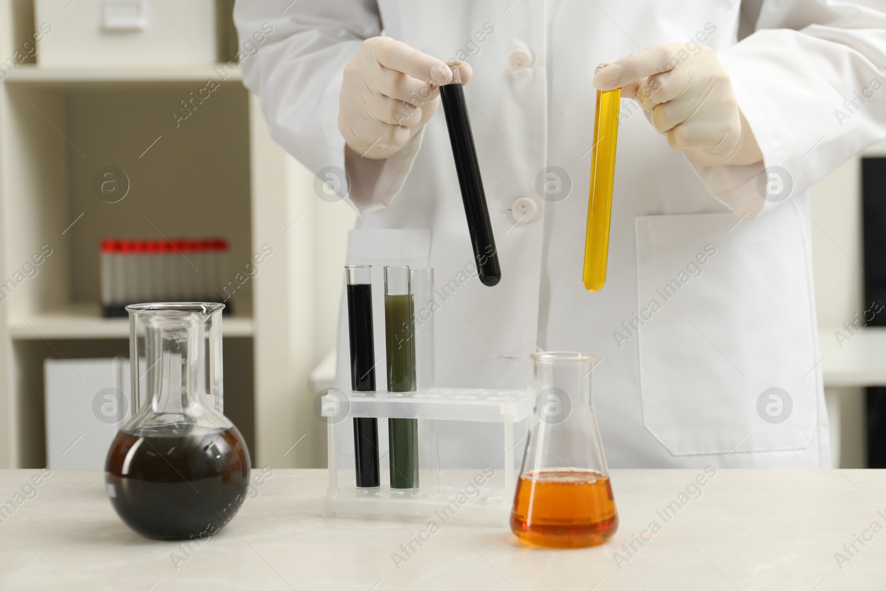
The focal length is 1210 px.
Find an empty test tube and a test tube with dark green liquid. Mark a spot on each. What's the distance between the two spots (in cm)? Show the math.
Empty test tube: at (425, 373), depth ≈ 80.0 cm
Test tube with dark green liquid: at (401, 373), depth ≈ 78.3 cm
Offset across the image ≈ 1.6 cm
Depth offset = 80.0 - 78.3 = 1.7 cm
Distance = √(offset across the image² + depth offset²) = √(1.6² + 1.7²) = 2.3 cm
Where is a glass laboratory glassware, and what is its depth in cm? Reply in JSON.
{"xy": [177, 428], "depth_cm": 72.2}
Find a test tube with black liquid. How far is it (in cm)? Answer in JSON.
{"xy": [470, 179], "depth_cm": 80.2}
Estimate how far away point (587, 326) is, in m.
1.011
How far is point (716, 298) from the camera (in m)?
1.004
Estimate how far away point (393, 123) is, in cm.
92.6
